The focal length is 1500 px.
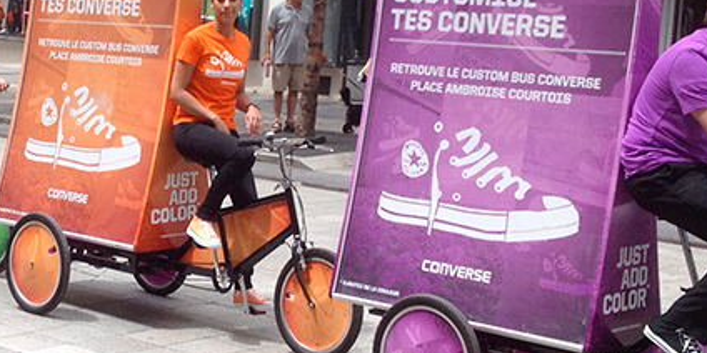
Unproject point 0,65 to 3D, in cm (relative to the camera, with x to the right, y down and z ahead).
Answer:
(-678, -213, 2833)

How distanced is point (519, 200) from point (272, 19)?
1210 cm

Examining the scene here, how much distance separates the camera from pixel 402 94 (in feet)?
21.0

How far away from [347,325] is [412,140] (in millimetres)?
1033

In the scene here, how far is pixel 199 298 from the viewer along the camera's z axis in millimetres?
8530

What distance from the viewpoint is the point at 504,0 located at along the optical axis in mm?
6118

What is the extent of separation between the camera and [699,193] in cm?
561

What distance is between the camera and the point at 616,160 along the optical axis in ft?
19.1

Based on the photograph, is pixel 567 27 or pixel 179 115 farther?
pixel 179 115

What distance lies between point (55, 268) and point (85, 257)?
0.88 ft

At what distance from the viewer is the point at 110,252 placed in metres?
7.72

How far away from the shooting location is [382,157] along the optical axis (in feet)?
21.1

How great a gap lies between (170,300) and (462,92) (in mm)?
2830

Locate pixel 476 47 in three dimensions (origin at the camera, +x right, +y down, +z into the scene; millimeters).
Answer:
(496, -529, 6210)

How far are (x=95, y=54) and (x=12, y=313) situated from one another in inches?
58.8

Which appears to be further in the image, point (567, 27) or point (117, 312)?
point (117, 312)

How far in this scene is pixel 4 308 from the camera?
7762 mm

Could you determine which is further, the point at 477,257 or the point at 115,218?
the point at 115,218

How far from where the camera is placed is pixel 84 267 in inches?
365

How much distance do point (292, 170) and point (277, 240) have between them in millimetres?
7209

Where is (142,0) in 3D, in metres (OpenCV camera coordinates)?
(-1.12, -0.94, 7.90)
